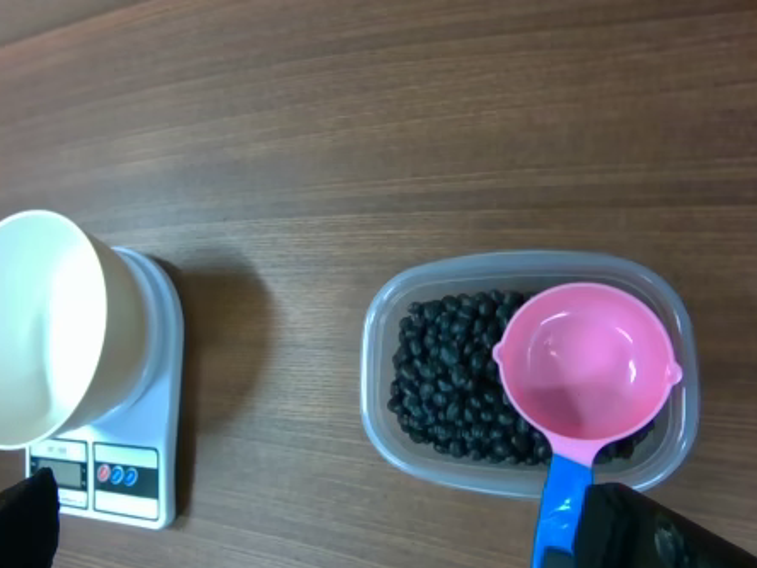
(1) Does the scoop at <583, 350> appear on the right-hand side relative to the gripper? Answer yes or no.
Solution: yes
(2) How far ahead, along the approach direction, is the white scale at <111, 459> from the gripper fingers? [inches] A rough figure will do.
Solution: ~11 in
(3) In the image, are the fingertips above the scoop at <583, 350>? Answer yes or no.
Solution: no
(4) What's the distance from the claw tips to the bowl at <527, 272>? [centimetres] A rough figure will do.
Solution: ~22 cm
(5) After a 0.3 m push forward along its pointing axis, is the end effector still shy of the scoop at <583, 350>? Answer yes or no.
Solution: no
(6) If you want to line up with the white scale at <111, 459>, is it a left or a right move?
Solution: left
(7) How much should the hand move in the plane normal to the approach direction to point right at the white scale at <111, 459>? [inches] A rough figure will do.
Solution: left 7 in, then down 9 in
